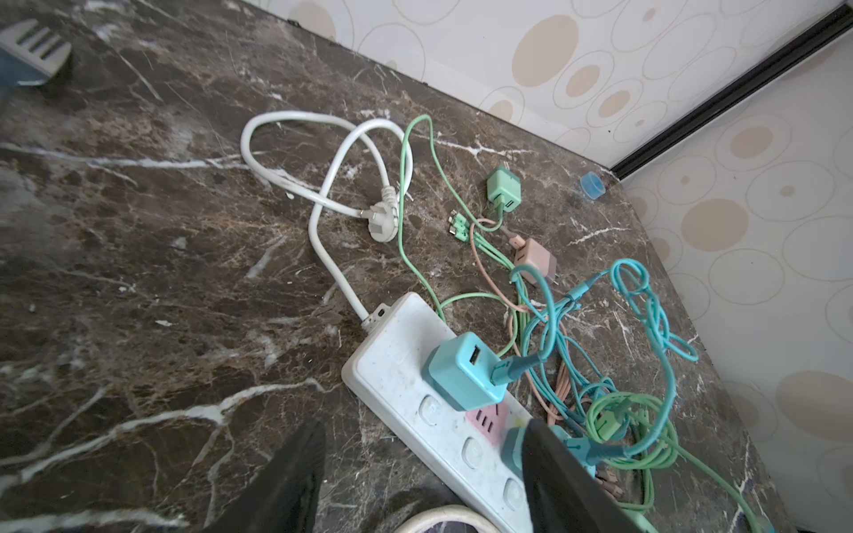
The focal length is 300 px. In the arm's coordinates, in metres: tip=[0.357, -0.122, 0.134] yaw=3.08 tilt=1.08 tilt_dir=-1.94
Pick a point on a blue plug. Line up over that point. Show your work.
Blue plug: pixel (465, 369)
Where the gripper would land: (318, 448)
Offset right in the image ≈ 0.062 m
Offset up in the image ≈ 0.037 m
Image right, in the arm's axes = (cos(yaw), sin(yaw)) = (cos(3.08), sin(3.08)) = (-0.998, 0.062)
Image up, in the arm's axes = (-sin(yaw), cos(yaw)) = (-0.062, -0.998)
Move = offset right × image right + offset up × image up = 0.062 × (-0.998, 0.062) + 0.037 × (-0.062, -0.998) = (-0.064, -0.033) m
New position = tip + move = (0.357, -0.122) + (-0.064, -0.033) = (0.293, -0.155) m
Distance to move = √((-0.064)² + (-0.033)²) = 0.072 m
Lined up before moving (within 0.02 m)? 0.072 ≥ 0.02, so no
